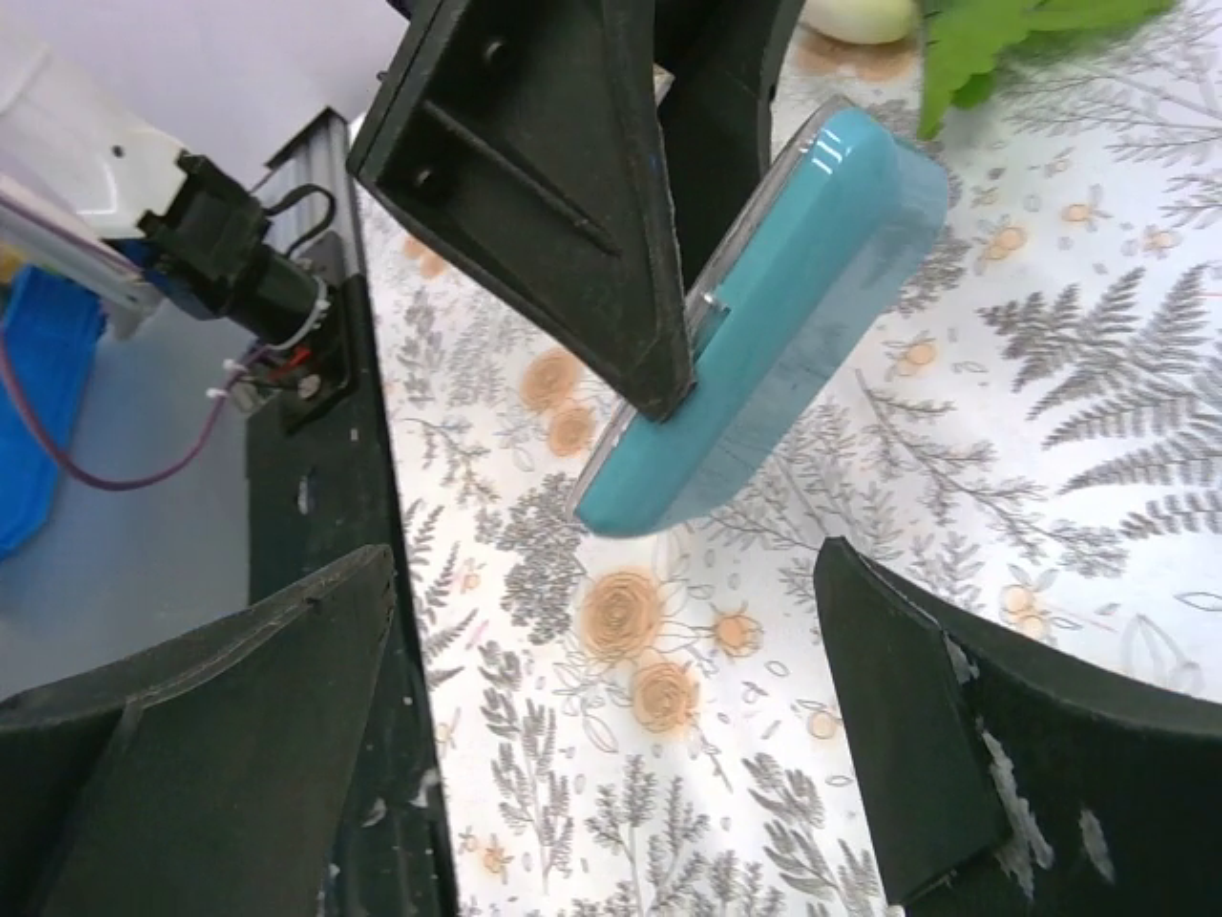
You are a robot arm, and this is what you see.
Prompt: Can you estimate how long the tray at (793, 316) is?
(A) 0.10 m (B) 0.16 m
Response: (A) 0.10 m

Prompt: Please tell me the depth of the tray at (793, 316) as seen from the camera.
(A) 0.36 m (B) 0.15 m (C) 0.56 m (D) 0.24 m
Response: (B) 0.15 m

